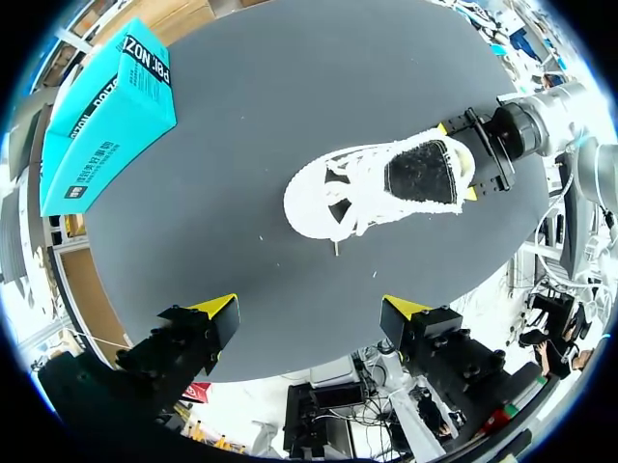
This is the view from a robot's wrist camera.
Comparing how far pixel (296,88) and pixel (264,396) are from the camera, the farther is pixel (264,396).
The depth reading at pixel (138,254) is 26.2cm.
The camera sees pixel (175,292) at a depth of 26.8cm.
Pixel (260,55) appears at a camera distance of 23.6cm.
